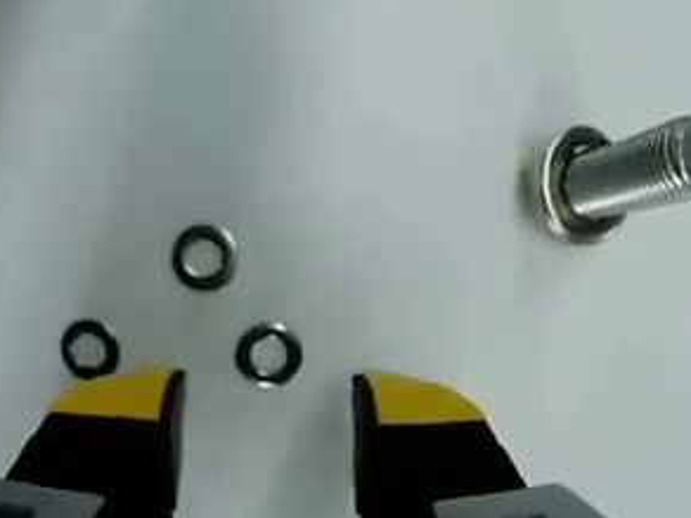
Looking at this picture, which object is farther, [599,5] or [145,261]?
[599,5]

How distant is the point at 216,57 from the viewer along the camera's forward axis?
0.475 feet

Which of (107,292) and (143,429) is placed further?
(107,292)

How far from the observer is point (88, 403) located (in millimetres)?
86

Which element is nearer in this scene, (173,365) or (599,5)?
(173,365)

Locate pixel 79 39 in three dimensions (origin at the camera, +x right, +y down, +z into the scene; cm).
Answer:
(-8.7, -7.2, 13.8)

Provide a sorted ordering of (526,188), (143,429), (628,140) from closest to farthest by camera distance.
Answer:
1. (143,429)
2. (628,140)
3. (526,188)

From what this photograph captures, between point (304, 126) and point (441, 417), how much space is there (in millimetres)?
95

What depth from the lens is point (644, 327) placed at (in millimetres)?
167

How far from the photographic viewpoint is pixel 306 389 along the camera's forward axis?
149 mm

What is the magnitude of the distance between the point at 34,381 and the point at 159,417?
8.2cm

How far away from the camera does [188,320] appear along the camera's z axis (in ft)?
0.471

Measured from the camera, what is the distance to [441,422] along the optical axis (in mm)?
91

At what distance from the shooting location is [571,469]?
6.40 inches

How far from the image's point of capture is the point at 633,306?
16.6 centimetres

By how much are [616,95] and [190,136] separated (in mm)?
156

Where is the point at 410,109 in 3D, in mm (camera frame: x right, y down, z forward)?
(21, -46, 153)

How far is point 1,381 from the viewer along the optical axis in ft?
0.443

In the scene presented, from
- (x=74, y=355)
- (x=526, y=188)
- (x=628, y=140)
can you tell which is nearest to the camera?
(x=628, y=140)

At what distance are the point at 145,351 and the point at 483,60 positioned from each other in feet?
0.472

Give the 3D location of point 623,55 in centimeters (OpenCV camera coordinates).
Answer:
(11.5, -7.2, 16.7)

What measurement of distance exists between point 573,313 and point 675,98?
3.97 inches

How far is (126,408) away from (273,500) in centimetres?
8.0
